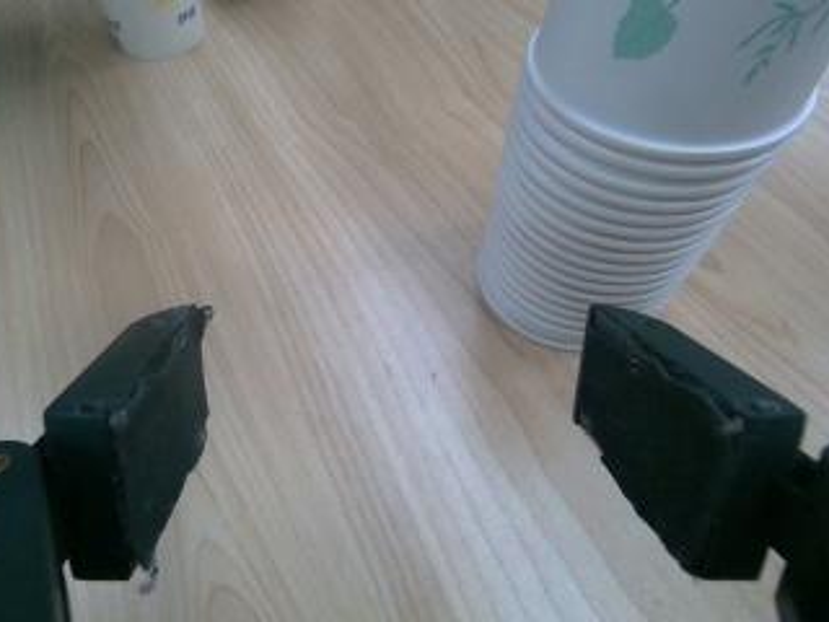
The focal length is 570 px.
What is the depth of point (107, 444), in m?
0.065
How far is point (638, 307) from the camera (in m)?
0.189
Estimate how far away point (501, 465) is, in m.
0.190
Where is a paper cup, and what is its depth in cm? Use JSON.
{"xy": [159, 27], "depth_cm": 32.6}
